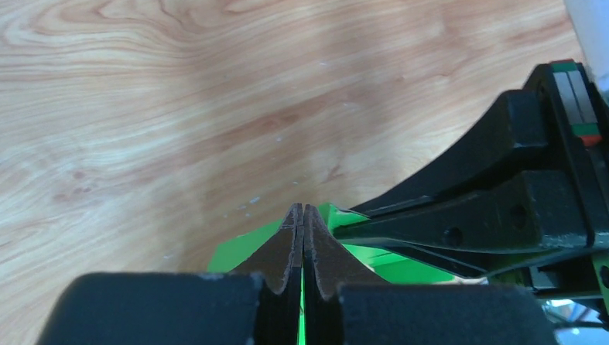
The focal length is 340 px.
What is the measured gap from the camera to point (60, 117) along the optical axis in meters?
0.219

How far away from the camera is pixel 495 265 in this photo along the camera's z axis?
0.144 metres

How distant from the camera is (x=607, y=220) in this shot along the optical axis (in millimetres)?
89

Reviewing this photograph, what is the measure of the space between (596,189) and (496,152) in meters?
0.028

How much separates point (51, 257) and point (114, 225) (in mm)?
43

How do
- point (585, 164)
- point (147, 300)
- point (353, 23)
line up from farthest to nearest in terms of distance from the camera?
point (353, 23), point (585, 164), point (147, 300)

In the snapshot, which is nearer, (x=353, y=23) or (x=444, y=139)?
(x=353, y=23)

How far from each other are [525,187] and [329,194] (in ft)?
0.697

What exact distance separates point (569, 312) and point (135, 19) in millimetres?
552

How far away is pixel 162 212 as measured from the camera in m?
0.251

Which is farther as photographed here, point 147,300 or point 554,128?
point 554,128

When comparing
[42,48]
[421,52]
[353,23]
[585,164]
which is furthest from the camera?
[421,52]

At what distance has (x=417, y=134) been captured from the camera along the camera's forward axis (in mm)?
333

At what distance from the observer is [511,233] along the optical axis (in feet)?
0.338

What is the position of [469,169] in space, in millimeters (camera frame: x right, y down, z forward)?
(62, -1, 125)

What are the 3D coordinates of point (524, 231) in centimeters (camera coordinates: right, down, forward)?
(6.5, 1.7, 9.7)

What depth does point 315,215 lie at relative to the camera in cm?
12.9

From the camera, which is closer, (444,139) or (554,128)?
(554,128)

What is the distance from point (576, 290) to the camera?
0.393 ft

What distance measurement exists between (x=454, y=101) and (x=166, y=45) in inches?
10.92

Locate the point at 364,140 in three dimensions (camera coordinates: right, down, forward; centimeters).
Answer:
(5.6, -3.0, 31.1)

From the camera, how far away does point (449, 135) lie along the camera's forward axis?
34.9 cm
